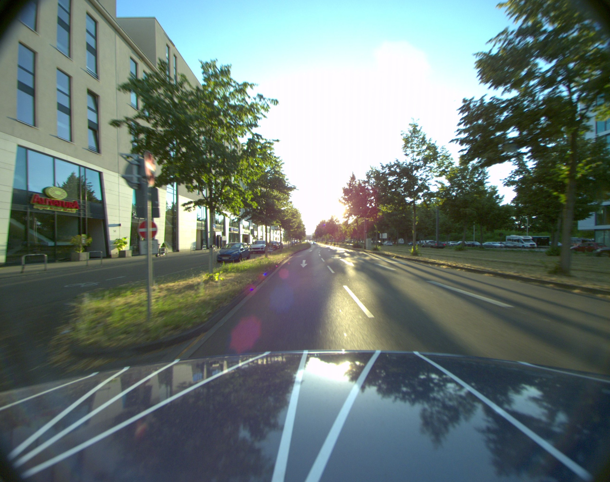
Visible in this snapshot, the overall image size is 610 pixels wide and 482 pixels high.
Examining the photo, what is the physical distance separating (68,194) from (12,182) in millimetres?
3775

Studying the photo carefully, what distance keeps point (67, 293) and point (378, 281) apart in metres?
11.0

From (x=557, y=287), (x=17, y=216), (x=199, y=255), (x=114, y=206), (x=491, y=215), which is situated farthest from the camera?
(x=491, y=215)

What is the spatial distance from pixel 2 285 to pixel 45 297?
358 centimetres

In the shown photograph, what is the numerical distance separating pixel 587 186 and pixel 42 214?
36.2 meters

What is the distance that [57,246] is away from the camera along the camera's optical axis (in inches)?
554

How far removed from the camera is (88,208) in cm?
1601

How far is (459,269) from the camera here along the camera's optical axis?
10350 millimetres

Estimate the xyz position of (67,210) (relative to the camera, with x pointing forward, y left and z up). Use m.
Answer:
(14.60, 16.24, 2.24)

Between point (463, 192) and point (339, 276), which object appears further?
point (463, 192)

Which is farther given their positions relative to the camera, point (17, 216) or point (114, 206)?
point (114, 206)

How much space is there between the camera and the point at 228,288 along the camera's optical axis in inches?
275

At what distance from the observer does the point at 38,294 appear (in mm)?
7097

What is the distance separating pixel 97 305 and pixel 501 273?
13753 millimetres

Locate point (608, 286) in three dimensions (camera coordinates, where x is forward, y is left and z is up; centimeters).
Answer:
(630, -890, -127)

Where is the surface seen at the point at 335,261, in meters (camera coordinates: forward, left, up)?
(16.51, -2.27, -1.41)

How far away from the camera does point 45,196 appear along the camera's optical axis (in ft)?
44.1

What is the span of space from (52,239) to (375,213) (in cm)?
2846

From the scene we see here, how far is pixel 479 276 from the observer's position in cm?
901

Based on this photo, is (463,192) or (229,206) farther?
(463,192)

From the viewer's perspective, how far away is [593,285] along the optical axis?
635cm

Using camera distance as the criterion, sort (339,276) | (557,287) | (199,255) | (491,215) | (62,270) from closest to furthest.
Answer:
1. (557,287)
2. (339,276)
3. (62,270)
4. (199,255)
5. (491,215)

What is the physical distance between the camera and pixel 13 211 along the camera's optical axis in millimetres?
11943
